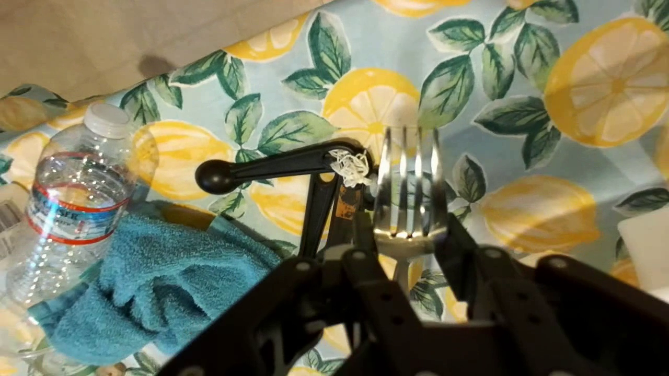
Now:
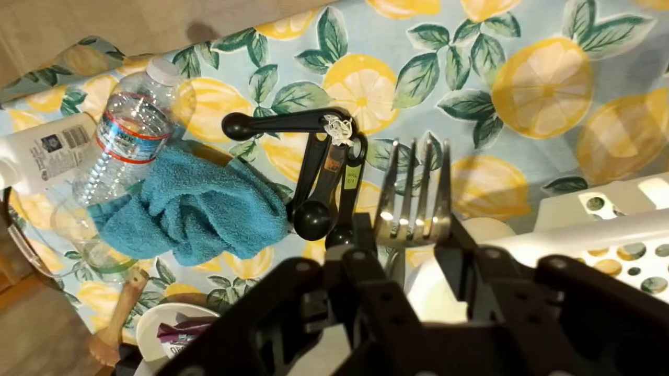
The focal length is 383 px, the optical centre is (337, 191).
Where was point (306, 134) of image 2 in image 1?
[307, 177]
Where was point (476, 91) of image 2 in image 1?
[524, 98]
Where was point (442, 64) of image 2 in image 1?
[477, 68]
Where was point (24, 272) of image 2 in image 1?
out of view
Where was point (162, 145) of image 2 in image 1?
[121, 214]
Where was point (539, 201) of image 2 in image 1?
[615, 225]
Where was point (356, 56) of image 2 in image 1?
[364, 71]
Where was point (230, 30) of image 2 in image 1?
[190, 58]
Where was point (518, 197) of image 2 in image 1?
[584, 221]
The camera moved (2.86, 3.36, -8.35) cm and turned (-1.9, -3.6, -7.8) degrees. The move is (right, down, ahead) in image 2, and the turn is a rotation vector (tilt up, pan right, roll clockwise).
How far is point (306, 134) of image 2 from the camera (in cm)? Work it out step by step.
Match in image 1: (307, 177)
Lens distortion: small
Corrected for the turn = (307, 177) rotated by (1.9, 3.6, 7.8) degrees = (334, 162)
Shift in x = 334 - 306 = 28 px
Pixels from centre = 334 - 337 = -3 px
Depth = (focal length * move right - pixels from centre * move ahead) / shift = (383 * 2.86 - (-3) * (-8.35)) / 28 = (1095.38 - 25.05) / 28 = 1070.33 / 28 = 38.2 cm
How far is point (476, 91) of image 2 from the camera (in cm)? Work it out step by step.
Match in image 1: (524, 98)
Lens distortion: small
Corrected for the turn = (524, 98) rotated by (1.9, 3.6, 7.8) degrees = (569, 110)
Shift in x = 569 - 476 = 93 px
Pixels from centre = 569 - 337 = 232 px
Depth = (focal length * move right - pixels from centre * move ahead) / shift = (383 * 2.86 - 232 * (-8.35)) / 93 = (1095.38 - (-1937.2)) / 93 = 3032.58 / 93 = 32.6 cm
